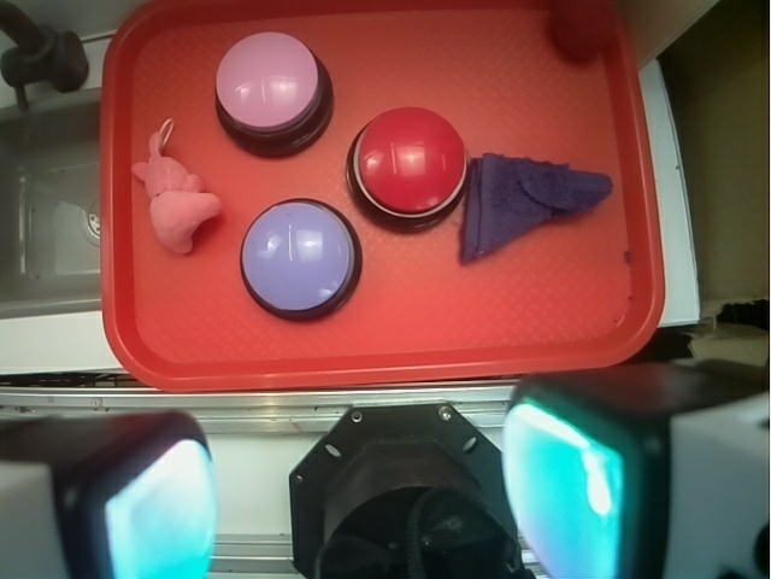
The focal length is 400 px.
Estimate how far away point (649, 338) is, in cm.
27.3
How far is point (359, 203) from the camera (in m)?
0.279
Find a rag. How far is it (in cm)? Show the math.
Location: (524, 200)
Opposite edges: (509, 157), (538, 225)
Size in the image = sqrt((538 - 509)**2 + (225 - 157)**2) = 74 px
True size ~ 5.2 cm
Distance from the camera = focal length * true size / size in the image = 400 * 5.2 / 74 = 28.1 cm
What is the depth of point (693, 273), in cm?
29.3
